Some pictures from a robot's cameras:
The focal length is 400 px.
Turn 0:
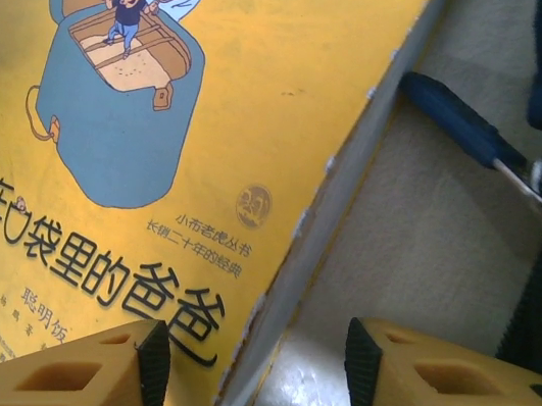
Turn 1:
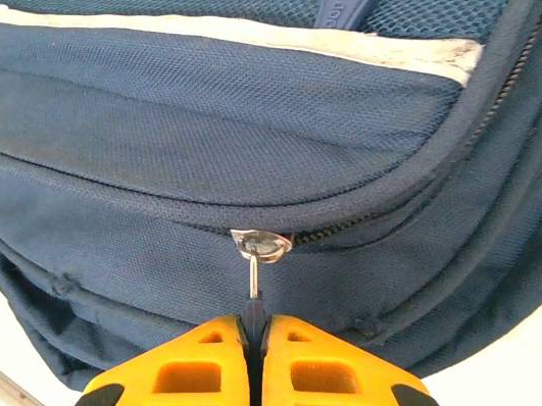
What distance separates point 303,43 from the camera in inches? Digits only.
3.6
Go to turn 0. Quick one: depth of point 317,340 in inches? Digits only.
4.1
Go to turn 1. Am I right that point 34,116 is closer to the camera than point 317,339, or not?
no
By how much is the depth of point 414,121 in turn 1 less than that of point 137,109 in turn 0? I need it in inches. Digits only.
0.9
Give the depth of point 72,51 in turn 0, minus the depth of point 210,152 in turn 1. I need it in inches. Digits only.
0.9
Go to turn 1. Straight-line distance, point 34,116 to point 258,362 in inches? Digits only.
3.8
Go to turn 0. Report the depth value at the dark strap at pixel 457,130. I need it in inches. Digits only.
3.2
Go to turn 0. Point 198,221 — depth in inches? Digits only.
3.8
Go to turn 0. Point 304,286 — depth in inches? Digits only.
4.1
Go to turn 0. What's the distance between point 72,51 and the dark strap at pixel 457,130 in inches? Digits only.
4.3
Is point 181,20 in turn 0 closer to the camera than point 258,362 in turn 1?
no
